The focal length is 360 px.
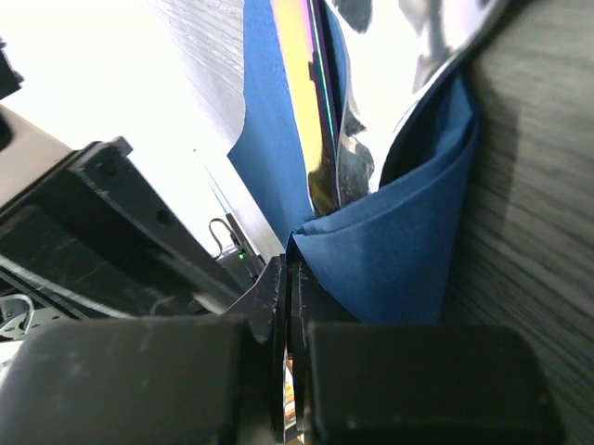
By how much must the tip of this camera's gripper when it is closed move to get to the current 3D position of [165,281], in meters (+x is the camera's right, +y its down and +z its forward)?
(-0.059, 0.010, 0.021)

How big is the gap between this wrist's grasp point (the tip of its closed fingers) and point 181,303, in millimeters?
54

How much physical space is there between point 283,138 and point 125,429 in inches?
3.91

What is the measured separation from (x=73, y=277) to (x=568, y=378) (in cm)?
15.8

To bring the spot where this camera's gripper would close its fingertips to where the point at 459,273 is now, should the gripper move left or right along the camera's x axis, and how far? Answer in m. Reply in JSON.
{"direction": "right", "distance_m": 0.031}

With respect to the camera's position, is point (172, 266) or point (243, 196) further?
point (243, 196)

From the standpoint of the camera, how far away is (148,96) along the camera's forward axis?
628mm

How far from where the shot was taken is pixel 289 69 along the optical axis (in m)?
0.081

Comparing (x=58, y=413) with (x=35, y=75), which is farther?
(x=35, y=75)

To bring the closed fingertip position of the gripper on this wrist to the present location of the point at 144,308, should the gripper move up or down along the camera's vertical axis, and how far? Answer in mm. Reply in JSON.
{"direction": "down", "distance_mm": 19}

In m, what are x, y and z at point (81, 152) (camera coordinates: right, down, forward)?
(-0.096, -0.031, 0.160)

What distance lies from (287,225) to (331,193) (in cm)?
7.2

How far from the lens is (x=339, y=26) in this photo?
2.19 inches

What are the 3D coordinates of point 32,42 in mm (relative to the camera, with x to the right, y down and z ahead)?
(-380, -257, 514)

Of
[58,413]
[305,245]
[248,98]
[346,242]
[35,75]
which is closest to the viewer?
[58,413]

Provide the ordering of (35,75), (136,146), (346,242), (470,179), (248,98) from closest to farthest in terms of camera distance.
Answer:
(470,179) < (346,242) < (248,98) < (35,75) < (136,146)

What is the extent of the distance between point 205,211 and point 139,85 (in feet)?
1.007

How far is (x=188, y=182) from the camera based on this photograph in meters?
0.766

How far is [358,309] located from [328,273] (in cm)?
1.2

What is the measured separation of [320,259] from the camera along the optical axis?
0.094m

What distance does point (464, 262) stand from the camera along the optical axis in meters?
0.061

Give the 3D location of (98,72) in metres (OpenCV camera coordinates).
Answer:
(-0.318, -0.238, 0.573)

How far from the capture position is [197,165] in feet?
2.459

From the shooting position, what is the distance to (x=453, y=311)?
0.073m

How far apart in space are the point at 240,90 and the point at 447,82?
115mm

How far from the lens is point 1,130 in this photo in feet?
0.484

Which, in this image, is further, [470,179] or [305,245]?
[305,245]
